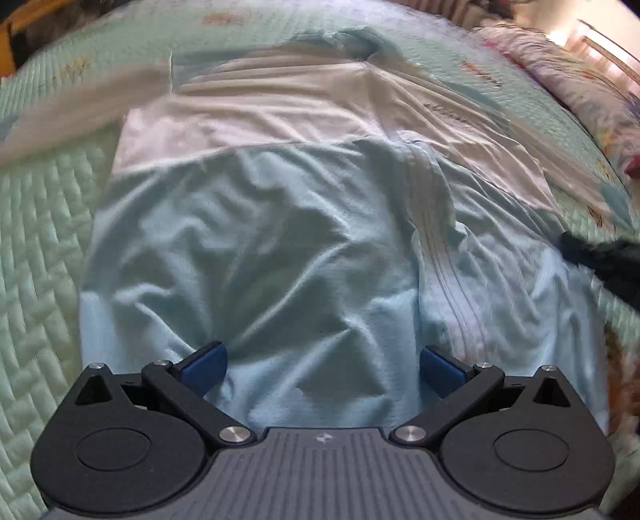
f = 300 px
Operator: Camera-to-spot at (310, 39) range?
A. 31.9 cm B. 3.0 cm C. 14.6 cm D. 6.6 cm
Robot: A
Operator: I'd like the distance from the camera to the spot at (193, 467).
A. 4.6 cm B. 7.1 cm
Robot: A
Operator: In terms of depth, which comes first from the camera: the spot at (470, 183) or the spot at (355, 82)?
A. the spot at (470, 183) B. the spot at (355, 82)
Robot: A
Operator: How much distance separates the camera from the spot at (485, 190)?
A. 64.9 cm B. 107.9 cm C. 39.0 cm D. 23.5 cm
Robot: D
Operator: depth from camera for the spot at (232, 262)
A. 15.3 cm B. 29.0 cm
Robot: A
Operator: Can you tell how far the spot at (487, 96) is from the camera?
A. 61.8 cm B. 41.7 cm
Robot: B
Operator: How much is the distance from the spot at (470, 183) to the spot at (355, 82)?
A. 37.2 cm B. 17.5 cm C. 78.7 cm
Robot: B
